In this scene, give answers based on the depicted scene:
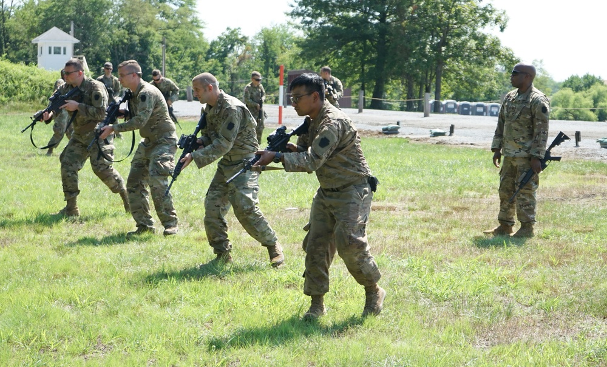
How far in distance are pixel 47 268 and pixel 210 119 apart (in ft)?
7.16

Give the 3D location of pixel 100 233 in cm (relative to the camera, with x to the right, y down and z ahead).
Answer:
(-258, 63, 847)

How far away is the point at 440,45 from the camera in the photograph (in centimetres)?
5350

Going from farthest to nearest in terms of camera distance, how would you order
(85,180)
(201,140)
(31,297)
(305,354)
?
1. (85,180)
2. (201,140)
3. (31,297)
4. (305,354)

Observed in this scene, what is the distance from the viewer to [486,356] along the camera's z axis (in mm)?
4602

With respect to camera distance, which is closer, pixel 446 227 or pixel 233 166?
pixel 233 166

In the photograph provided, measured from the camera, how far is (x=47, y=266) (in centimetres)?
665

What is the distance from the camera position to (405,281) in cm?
635

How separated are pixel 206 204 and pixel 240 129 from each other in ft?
2.82

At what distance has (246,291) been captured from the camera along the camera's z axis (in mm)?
5945

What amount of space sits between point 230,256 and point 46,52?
58962 mm

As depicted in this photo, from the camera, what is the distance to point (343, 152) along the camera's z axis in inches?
200

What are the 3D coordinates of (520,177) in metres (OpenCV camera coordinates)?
(2.66, -0.08, 8.18)

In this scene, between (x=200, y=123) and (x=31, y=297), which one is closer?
(x=31, y=297)

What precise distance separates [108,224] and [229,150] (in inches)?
124

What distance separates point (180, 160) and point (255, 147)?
0.83 meters

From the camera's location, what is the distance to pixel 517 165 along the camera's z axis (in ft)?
27.0

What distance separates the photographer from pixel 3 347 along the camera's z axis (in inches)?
181

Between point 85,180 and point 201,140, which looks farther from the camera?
point 85,180

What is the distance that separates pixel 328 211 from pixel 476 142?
16071 millimetres

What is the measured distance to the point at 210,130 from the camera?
692 centimetres

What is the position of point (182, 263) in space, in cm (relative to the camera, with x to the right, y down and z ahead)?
(-127, 84, 698)

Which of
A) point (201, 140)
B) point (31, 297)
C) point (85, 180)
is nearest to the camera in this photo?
point (31, 297)
